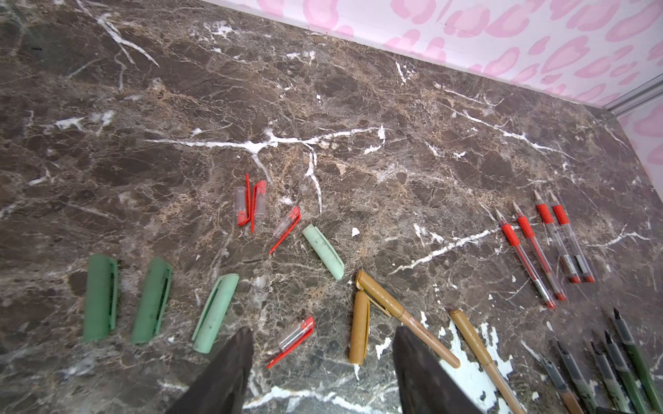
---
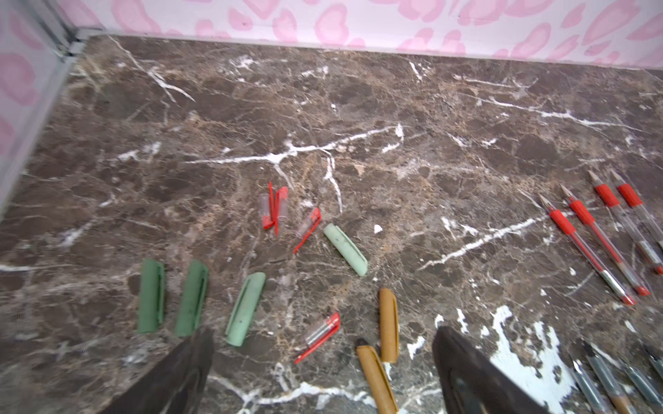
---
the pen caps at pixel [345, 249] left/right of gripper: right
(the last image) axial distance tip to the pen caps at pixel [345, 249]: 129 millimeters
